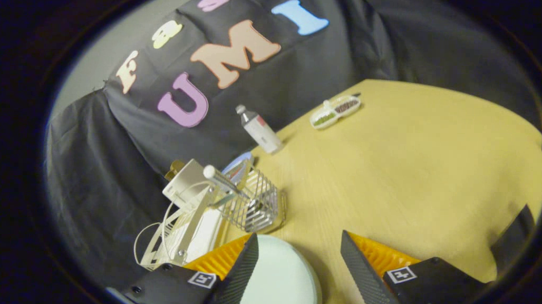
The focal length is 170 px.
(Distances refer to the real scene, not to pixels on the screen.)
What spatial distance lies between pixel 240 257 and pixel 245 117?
17.73 inches

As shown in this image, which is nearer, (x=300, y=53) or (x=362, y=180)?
(x=362, y=180)

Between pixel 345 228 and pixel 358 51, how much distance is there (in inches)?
31.28

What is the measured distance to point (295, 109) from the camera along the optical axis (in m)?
0.800

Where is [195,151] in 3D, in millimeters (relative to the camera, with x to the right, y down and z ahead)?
(-473, -16, 1004)

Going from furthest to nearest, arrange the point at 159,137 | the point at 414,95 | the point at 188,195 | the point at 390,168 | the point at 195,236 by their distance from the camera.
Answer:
1. the point at 159,137
2. the point at 188,195
3. the point at 195,236
4. the point at 414,95
5. the point at 390,168

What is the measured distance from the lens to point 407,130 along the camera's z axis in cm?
21.3

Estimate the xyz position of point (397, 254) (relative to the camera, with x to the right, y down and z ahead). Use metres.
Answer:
(0.079, 0.076, 0.069)

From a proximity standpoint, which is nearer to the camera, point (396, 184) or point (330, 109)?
point (396, 184)

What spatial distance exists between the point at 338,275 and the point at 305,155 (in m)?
0.292

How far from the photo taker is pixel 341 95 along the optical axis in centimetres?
60.8

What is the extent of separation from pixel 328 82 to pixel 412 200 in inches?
27.87

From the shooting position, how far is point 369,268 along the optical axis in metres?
0.063

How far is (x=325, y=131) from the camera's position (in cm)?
41.4

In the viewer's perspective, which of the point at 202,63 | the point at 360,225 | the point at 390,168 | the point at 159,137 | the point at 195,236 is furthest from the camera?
the point at 159,137

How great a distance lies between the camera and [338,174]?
248 millimetres

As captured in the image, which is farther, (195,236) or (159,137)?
(159,137)

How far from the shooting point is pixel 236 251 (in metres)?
0.105

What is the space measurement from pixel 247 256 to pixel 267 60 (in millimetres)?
826

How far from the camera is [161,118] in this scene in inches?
35.80

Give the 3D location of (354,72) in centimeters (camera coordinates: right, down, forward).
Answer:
(34.1, -42.0, 62.4)

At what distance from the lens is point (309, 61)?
660mm

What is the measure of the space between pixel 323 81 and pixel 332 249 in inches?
29.51
